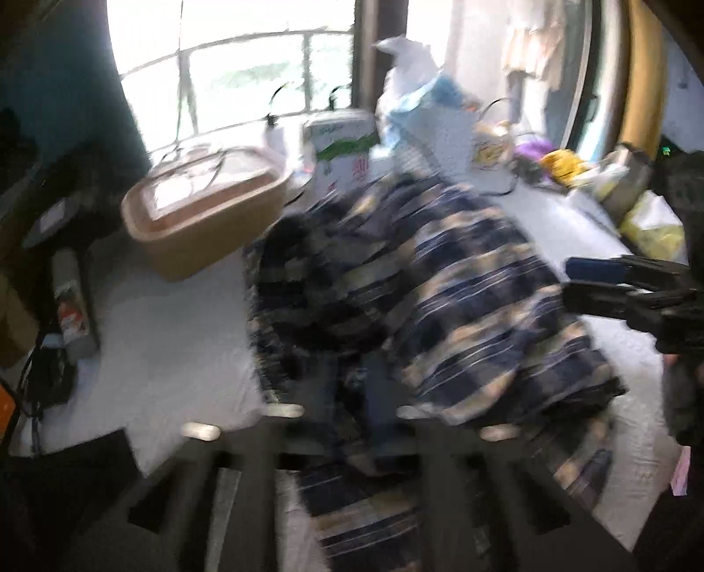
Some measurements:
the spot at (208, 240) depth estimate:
0.205m
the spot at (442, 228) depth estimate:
0.183m
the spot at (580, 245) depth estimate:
0.262m
